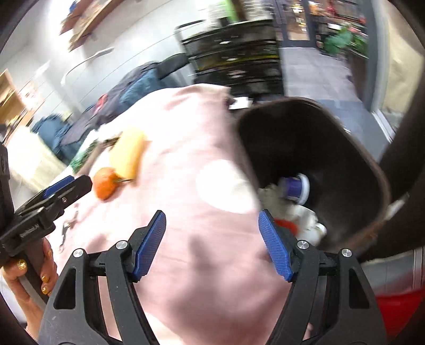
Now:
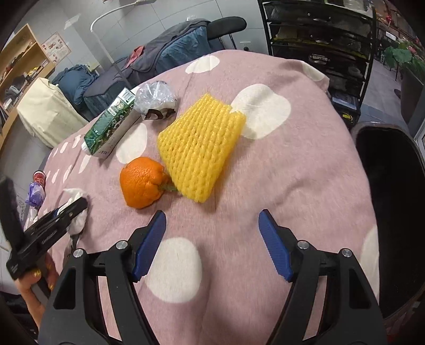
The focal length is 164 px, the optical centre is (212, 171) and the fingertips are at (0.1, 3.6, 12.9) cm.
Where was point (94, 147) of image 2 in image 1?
[76, 169]
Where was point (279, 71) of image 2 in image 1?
[175, 97]
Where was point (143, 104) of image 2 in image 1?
[103, 137]
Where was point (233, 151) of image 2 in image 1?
[142, 149]
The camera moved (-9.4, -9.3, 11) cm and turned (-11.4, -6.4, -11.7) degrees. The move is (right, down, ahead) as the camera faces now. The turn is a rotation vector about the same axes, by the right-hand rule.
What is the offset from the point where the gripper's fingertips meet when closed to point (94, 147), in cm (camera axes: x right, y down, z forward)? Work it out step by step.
In image 1: (76, 169)
Lens distortion: too large to triangulate
Estimated depth ≈ 21.0 cm
Right of the camera ≈ -19.0 cm
Down from the camera ≈ -4.0 cm
Offset = (right, down, depth) - fingertips = (-19.0, -4.0, 21.0) - (0.1, 3.6, 12.9) = (-19.1, -7.6, 8.1) cm
Is that point where the fingertips would close? no
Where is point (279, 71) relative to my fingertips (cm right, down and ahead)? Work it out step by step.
In image 1: (175, 97)
Lens distortion: too large to triangulate
Estimated depth ≈ 17.3 cm
Right of the camera ≈ 8.7 cm
Down from the camera ≈ -13.3 cm
Offset = (right, down, depth) - fingertips = (8.7, -13.3, 17.3) - (0.1, 3.6, 12.9) = (8.6, -16.9, 4.4) cm
Is that point where the fingertips would close? no
